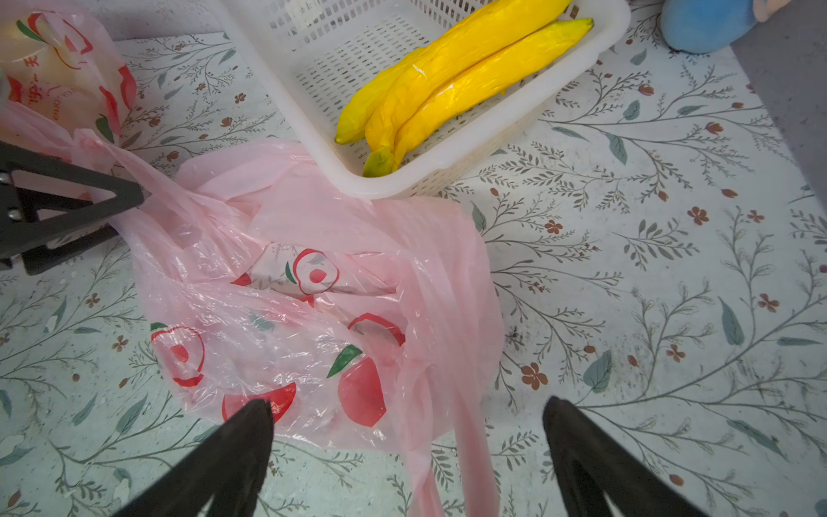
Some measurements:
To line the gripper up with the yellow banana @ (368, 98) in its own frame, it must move 8.8 centimetres up.
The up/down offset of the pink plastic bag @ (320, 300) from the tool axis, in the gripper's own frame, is 6.8 centimetres down.
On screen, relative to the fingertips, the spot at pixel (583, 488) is lower.
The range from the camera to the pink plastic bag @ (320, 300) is 26.8 centimetres.
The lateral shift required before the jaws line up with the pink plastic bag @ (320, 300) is 8.5 centimetres left.
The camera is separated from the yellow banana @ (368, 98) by 30.6 centimetres.
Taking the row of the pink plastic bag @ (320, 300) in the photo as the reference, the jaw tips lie below it.
